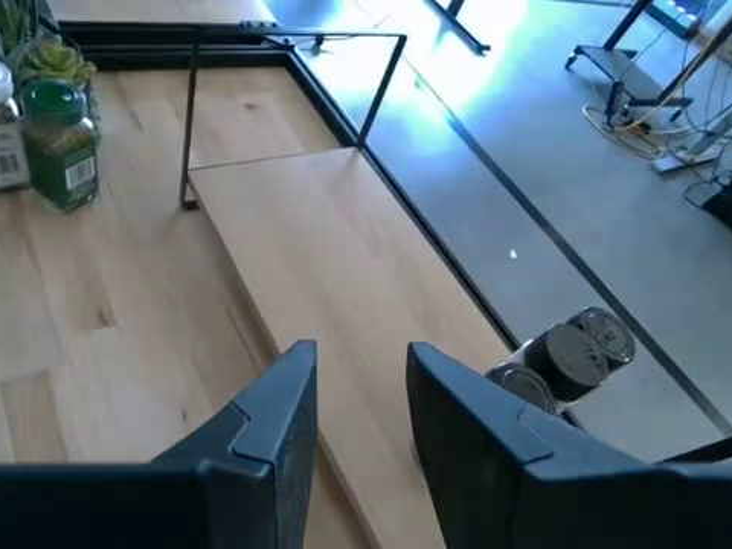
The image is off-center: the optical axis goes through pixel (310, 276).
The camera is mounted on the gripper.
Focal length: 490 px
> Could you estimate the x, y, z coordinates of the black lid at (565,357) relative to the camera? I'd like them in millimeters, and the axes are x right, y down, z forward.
(150, 50, 298)
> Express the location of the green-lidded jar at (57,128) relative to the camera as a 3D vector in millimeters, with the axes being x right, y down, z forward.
(-204, -115, 382)
